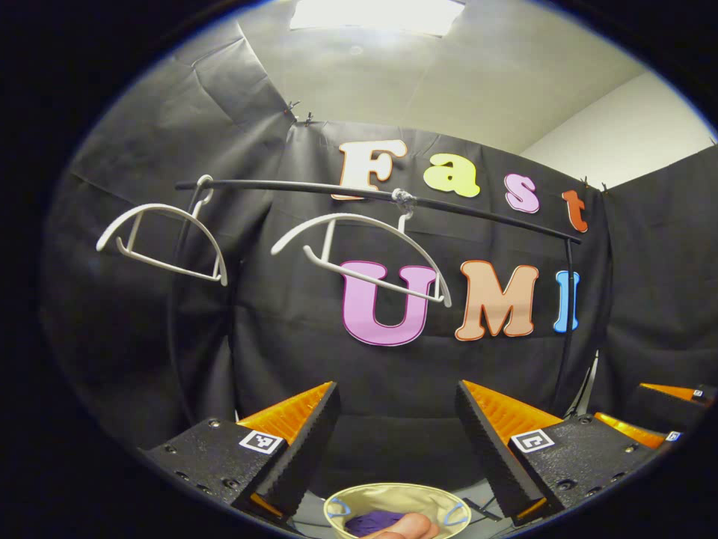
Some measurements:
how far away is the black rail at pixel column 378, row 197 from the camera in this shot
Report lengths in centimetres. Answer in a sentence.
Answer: Measured from the camera, the black rail at pixel column 378, row 197 is 37.5 centimeters away.
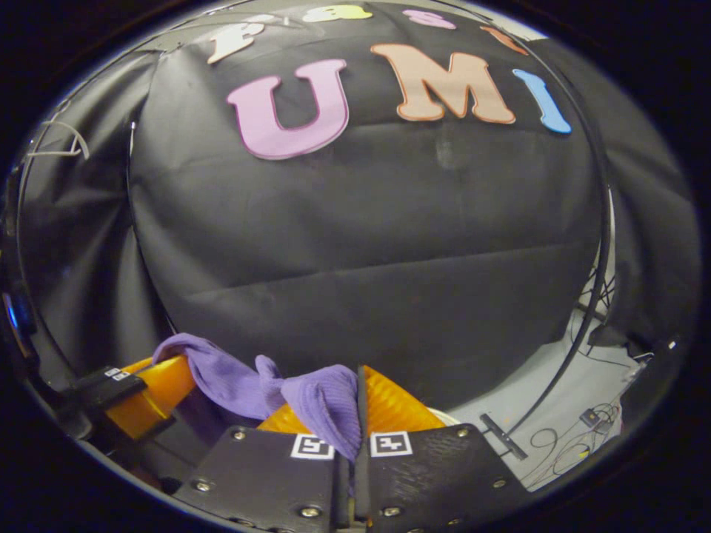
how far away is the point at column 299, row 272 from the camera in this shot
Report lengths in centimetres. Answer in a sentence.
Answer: Measured from the camera, the point at column 299, row 272 is 47.8 centimeters away.
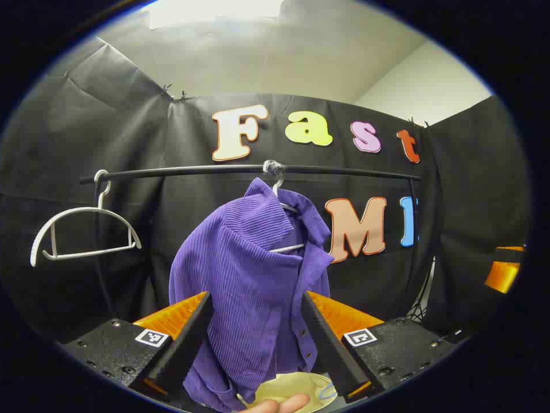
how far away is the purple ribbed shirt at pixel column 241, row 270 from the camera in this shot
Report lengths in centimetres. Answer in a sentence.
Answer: Measured from the camera, the purple ribbed shirt at pixel column 241, row 270 is 19.9 centimeters away.
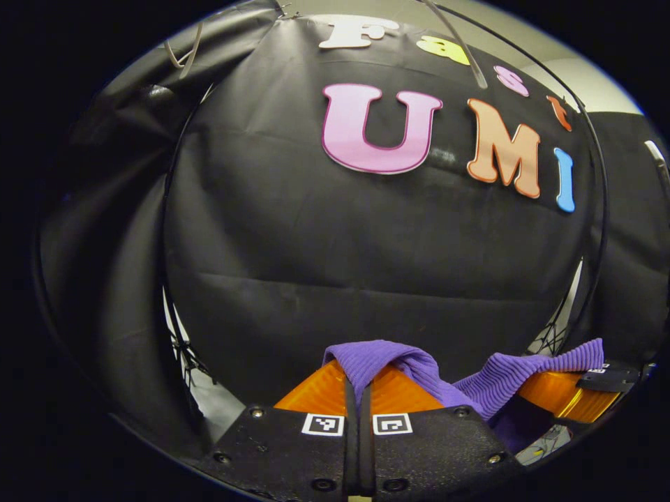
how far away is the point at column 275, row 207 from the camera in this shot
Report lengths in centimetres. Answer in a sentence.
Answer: Measured from the camera, the point at column 275, row 207 is 42.6 centimeters away.
